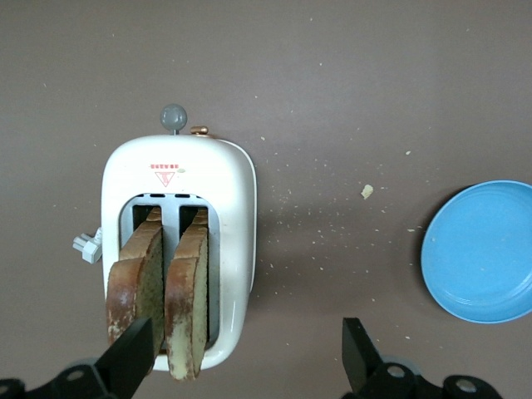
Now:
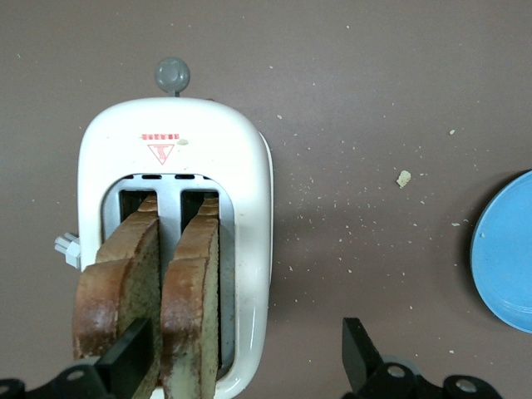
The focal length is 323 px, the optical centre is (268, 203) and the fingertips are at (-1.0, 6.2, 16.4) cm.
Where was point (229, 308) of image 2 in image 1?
[215, 295]
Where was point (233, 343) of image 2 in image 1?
[218, 322]
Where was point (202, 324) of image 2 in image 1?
[193, 303]
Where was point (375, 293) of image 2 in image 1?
[343, 288]
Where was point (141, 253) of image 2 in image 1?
[150, 253]
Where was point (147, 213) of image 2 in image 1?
[154, 222]
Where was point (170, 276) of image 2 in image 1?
[172, 270]
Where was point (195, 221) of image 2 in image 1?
[190, 229]
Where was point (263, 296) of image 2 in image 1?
[241, 287]
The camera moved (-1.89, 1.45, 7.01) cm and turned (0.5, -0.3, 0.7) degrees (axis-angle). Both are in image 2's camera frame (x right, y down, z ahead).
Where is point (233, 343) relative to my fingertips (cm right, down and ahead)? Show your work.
Same point in image 1: (218, 322)
Lens distortion: small
Without the rotation = (218, 322) rotated by (-0.5, 0.3, -0.7) degrees = (221, 326)
Disparity in y = 326 - 343 = -17 px
Pixels from centre = 326 - 203 = 123 px
Depth = (focal length * move down - pixels from centre * move ahead) / disparity = (323 * 1.45 - 123 * 7.01) / (-17) = (468.35 - 862.23) / (-17) = -393.88 / (-17) = 23.2 cm
Right of the camera = (x - centre x) * depth / focal length = (233 - 268) * 23.2 / 323 = -2.5 cm
Down from the camera = (y - centre y) * depth / focal length = (343 - 203) * 23.2 / 323 = 10.1 cm
From the fingertips = (right, down, depth) - fingertips = (-2.5, 10.1, 23.2) - (-1.0, 6.2, 16.4) = (-1.5, 3.9, 6.8) cm
Between the fingers? no
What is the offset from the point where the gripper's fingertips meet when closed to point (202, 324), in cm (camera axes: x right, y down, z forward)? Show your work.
Same point in image 1: (193, 303)
Lens distortion: small
Without the rotation = (193, 303) rotated by (-0.5, 0.3, -0.7) degrees = (196, 307)
Disparity in y = 307 - 324 = -17 px
Pixels from centre = 307 - 203 = 104 px
Depth = (focal length * move down - pixels from centre * move ahead) / disparity = (323 * 1.45 - 104 * 7.01) / (-17) = (468.35 - 729.04) / (-17) = -260.69 / (-17) = 15.3 cm
Right of the camera = (x - centre x) * depth / focal length = (202 - 268) * 15.3 / 323 = -3.1 cm
Down from the camera = (y - centre y) * depth / focal length = (324 - 203) * 15.3 / 323 = 5.7 cm
From the fingertips = (right, down, depth) - fingertips = (-3.1, 5.7, 15.3) - (-1.0, 6.2, 16.4) = (-2.1, -0.5, -1.1) cm
Between the fingers? maybe
